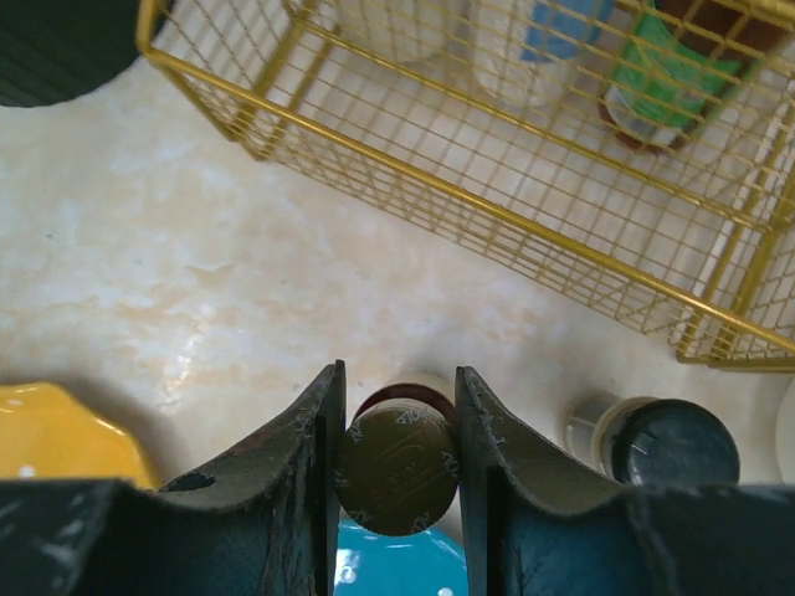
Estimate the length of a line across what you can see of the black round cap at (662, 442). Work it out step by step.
Physical size ≈ 3.9 cm
Endpoints: (611, 442), (733, 442)
Size in pixels = 733 - 611 = 122 px
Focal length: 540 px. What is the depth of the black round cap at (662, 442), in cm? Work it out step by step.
Depth = focal length × physical size / size in pixels = 540 × 3.9 / 122 = 17.3 cm
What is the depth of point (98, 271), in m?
0.30
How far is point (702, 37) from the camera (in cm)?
17.3
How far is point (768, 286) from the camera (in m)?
0.24
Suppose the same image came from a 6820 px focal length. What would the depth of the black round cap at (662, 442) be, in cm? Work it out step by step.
Depth = focal length × physical size / size in pixels = 6820 × 3.9 / 122 = 218.0 cm
